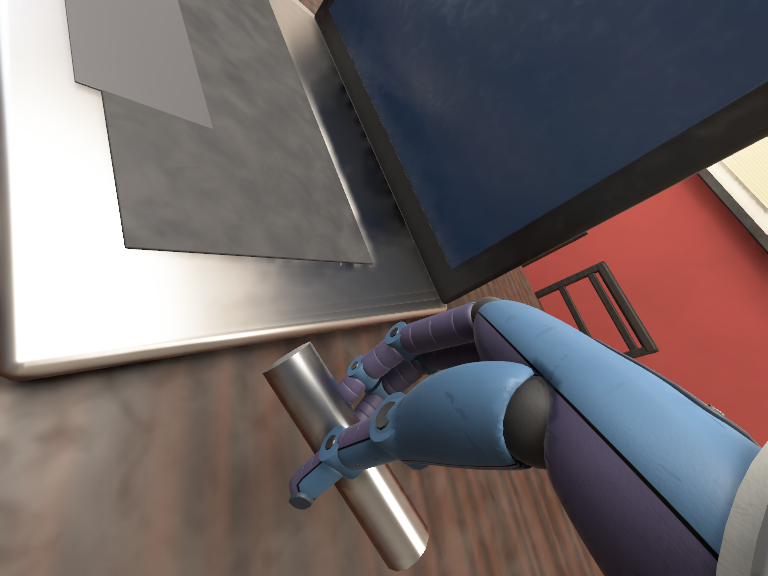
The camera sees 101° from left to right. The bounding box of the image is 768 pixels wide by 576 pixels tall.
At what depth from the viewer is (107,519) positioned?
0.593ft

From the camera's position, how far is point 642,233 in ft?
7.058

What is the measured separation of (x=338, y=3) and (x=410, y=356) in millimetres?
801

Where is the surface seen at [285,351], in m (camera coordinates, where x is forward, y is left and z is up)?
(0.309, 0.096, -0.062)

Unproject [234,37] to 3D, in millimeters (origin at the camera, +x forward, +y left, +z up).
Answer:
(450, 212, 355)

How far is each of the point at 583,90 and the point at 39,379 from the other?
57.2cm

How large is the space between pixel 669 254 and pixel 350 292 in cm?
250.8

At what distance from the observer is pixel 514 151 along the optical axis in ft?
1.444

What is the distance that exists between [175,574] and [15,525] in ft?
0.279

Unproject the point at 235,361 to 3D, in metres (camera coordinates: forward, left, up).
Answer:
(0.271, 0.127, -0.063)

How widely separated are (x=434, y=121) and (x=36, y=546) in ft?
1.962

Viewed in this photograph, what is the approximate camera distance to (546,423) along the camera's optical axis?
0.074m

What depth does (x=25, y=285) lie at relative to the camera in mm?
183

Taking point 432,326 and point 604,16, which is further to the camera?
point 604,16

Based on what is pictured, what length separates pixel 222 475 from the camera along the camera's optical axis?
0.228 m

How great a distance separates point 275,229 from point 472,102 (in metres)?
0.359

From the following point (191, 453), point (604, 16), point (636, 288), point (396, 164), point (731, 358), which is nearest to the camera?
point (191, 453)

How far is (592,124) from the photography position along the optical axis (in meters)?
0.383

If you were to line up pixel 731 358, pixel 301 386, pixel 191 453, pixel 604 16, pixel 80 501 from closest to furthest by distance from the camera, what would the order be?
pixel 301 386 < pixel 80 501 < pixel 191 453 < pixel 604 16 < pixel 731 358

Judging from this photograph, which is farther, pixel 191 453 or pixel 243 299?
pixel 243 299

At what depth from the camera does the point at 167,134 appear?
29.6cm

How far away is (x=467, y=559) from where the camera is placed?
34.9 cm

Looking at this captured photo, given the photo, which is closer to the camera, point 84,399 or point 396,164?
point 84,399
